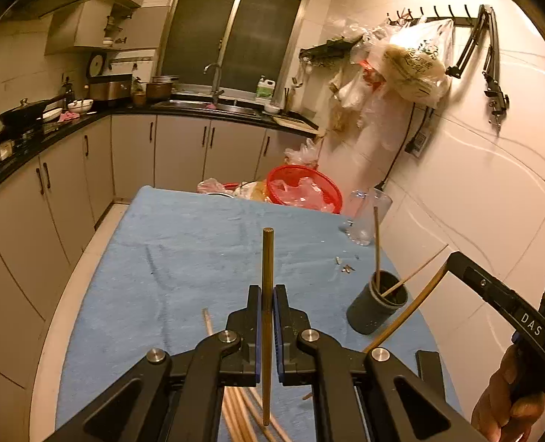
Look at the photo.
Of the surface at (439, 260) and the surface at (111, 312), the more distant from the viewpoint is the surface at (439, 260).
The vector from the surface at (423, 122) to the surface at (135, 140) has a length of 62.3 in.
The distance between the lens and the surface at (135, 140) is 49.7 in.
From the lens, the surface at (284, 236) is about 21.1 in away.
